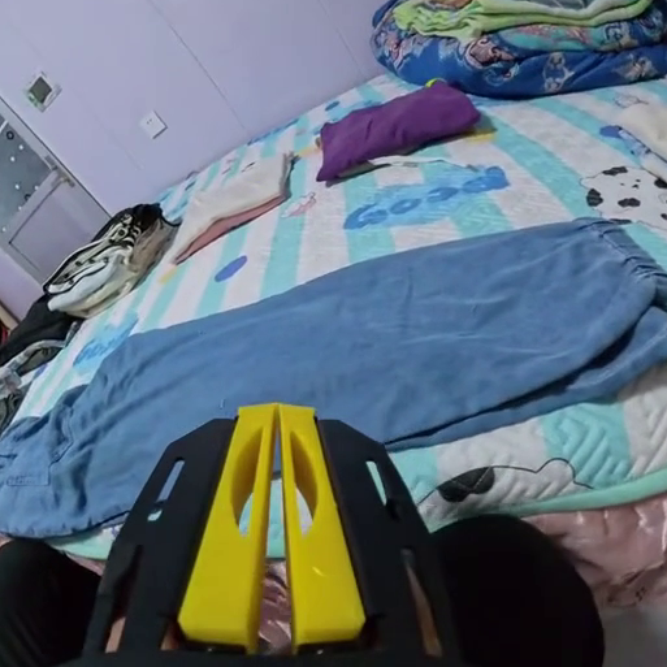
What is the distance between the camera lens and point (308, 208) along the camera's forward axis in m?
0.787

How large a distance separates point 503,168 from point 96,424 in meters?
0.812

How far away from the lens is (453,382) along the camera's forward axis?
324mm

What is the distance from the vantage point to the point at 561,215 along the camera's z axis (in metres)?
0.455

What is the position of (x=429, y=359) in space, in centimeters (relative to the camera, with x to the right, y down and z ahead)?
(9.2, 2.3, 35.0)

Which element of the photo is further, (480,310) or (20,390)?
(20,390)

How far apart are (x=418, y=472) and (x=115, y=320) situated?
94.4 cm

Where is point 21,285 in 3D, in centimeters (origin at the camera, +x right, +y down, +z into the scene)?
(-249.0, -53.3, 233.4)

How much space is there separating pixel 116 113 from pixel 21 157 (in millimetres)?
773

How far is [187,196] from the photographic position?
1615mm

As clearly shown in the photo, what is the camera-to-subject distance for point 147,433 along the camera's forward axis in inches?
17.95

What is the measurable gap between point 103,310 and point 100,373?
55.2 centimetres

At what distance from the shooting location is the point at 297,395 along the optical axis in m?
0.377

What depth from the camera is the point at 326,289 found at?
505mm

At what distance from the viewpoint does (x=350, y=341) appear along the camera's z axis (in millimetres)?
411

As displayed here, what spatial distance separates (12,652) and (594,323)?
813mm

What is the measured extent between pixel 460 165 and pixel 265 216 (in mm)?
456

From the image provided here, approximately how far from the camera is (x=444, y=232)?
1.682 ft

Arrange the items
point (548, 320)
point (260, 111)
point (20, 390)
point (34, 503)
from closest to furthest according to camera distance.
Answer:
1. point (548, 320)
2. point (34, 503)
3. point (20, 390)
4. point (260, 111)

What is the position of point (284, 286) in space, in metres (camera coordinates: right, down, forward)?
(-0.077, -0.076, 0.592)

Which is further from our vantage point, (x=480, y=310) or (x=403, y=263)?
(x=403, y=263)

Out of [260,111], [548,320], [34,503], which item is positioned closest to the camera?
[548,320]

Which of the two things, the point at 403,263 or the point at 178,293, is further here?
the point at 178,293
